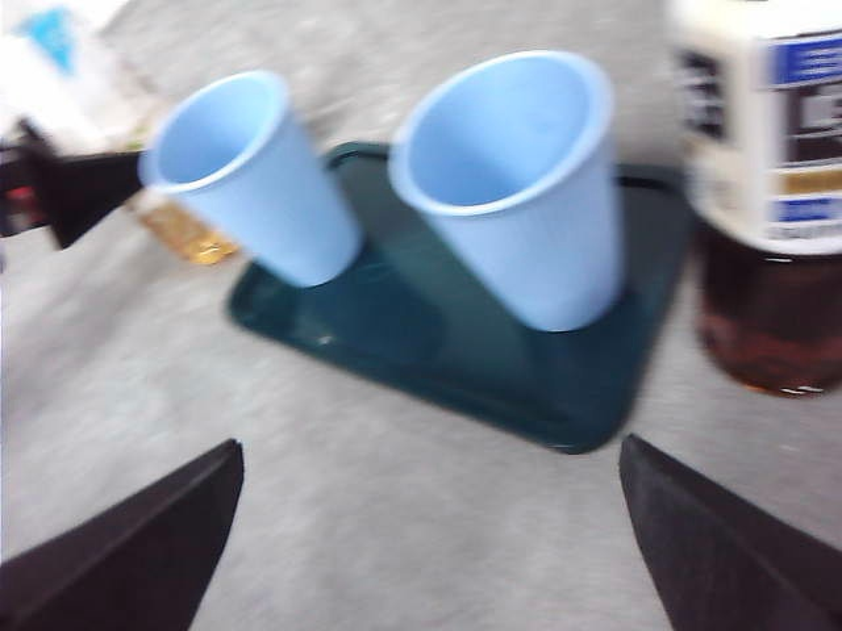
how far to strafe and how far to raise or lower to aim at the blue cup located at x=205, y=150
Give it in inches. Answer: 5.1 left, then 1.4 up
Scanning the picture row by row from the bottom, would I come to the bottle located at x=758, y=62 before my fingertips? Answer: no
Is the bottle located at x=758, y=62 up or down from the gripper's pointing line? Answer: up
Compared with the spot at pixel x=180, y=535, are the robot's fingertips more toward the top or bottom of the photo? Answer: top
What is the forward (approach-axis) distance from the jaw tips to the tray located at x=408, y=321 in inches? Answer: 8.1
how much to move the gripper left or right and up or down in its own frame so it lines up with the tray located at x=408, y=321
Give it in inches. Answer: 0.5 left, then 2.1 down
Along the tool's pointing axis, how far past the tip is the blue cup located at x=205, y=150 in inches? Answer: 9.7
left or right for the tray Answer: left
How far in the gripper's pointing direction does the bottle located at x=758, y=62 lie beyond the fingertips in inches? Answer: 1.2
